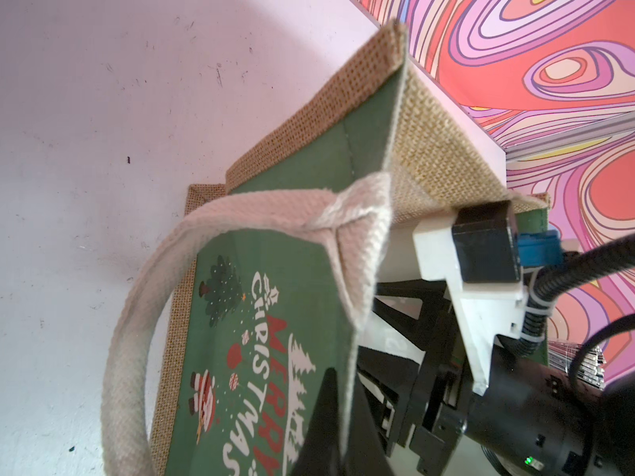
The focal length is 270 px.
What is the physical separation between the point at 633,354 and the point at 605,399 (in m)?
0.701

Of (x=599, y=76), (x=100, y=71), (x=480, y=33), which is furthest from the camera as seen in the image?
(x=599, y=76)

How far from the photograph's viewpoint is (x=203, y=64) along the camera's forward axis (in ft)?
0.874

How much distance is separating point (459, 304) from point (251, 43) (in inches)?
12.71

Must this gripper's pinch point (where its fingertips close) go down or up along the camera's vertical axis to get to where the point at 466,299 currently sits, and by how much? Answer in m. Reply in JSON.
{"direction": "up", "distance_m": 0.023}

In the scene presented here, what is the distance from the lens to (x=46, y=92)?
202 millimetres

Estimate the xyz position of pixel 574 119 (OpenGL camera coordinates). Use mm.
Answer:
(643, 277, -615)

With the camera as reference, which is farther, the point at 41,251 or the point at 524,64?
the point at 524,64

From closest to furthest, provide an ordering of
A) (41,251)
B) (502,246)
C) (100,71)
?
(502,246) < (41,251) < (100,71)

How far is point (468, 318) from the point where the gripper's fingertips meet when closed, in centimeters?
7.0

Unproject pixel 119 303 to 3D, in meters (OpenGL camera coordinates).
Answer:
(-0.152, -0.048, -0.219)

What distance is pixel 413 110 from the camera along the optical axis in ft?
0.268

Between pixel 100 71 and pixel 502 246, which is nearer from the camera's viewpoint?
pixel 502 246

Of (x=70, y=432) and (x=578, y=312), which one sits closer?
(x=70, y=432)

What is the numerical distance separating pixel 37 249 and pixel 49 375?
0.263ft

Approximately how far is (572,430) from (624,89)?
0.749 metres

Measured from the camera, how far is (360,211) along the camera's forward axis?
6.9 centimetres

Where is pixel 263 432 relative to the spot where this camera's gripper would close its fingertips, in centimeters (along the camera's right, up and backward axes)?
(-3.2, -3.7, -3.4)

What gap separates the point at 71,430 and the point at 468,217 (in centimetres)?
28.5

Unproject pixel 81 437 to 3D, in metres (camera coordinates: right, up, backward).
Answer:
(-0.166, -0.132, -0.203)

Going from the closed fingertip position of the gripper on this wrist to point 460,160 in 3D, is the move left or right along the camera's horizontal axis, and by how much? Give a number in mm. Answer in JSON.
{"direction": "right", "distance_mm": 46}

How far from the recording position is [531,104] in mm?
593

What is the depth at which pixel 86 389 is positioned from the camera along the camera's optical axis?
20.6 centimetres

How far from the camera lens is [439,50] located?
0.499 metres

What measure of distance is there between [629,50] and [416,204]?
684 millimetres

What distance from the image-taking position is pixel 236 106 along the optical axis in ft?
0.928

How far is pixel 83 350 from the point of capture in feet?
0.676
